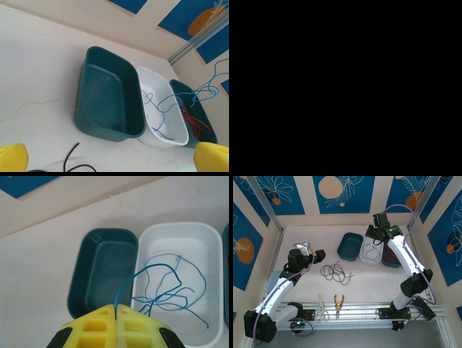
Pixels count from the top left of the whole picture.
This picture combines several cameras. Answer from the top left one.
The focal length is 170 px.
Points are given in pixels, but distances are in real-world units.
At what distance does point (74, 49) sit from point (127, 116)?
24.9 cm

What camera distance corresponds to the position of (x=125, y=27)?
63.6cm

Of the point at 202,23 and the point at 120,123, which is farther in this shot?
the point at 202,23

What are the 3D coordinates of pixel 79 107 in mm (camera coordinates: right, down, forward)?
(-69, 41, 322)

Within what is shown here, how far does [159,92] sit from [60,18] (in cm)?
40.9

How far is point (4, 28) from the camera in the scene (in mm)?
382

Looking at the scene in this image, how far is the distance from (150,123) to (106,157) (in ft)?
0.658

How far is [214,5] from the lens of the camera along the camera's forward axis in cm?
68.6

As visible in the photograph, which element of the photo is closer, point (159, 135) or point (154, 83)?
point (159, 135)

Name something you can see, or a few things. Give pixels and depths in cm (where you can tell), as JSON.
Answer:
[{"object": "table", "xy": [22, 64], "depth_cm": 35.9}, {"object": "red cable", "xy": [194, 123]}]

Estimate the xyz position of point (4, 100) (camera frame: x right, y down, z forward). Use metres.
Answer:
(-0.201, 0.026, 0.295)

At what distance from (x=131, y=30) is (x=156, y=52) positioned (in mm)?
230

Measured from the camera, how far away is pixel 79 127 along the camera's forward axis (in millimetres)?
345

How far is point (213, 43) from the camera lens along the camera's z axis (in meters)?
0.791

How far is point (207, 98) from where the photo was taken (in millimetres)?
780

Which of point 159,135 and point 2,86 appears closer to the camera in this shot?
point 2,86

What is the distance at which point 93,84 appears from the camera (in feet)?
1.481

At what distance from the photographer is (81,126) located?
1.100 feet
